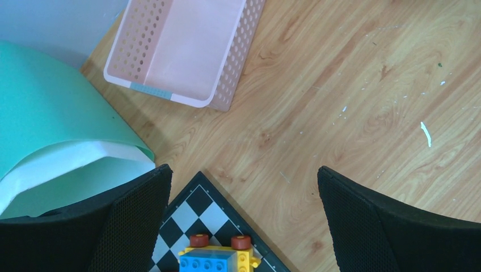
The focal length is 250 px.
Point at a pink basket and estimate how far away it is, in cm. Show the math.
Position in the image: (179, 51)
Opposite edges: (121, 21), (245, 59)
Apparent size = √((245 − 121)² + (59 − 21)²) = 130 px
True size ≈ 21.6 cm
Distance from the camera = focal length × true size ÷ apparent size = 250 × 21.6 ÷ 130 = 41.5 cm
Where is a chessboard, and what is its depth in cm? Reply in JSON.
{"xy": [201, 212], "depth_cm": 37.6}
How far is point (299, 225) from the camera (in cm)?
34.9
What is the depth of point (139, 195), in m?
0.104
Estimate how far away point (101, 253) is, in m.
0.077
